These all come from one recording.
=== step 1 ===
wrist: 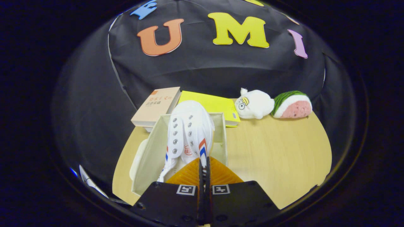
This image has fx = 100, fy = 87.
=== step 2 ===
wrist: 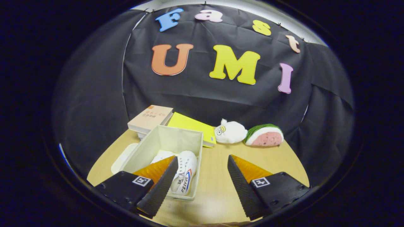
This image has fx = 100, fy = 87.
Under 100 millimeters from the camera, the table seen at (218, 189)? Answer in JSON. {"answer": false}
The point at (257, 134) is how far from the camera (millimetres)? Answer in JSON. {"answer_mm": 509}
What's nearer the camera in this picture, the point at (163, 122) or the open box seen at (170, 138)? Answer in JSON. {"answer": "open box seen at (170, 138)"}
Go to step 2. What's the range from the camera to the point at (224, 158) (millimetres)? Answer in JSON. {"answer_mm": 442}
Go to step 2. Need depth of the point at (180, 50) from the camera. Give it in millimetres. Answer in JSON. {"answer_mm": 534}
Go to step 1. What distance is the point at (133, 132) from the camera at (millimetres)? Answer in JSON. {"answer_mm": 422}
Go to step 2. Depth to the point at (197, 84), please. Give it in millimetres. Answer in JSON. {"answer_mm": 666}
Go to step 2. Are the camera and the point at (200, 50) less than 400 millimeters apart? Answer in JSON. {"answer": false}
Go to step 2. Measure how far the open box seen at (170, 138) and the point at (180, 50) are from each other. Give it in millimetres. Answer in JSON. {"answer_mm": 639}
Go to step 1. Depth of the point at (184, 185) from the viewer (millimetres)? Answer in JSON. {"answer_mm": 64}
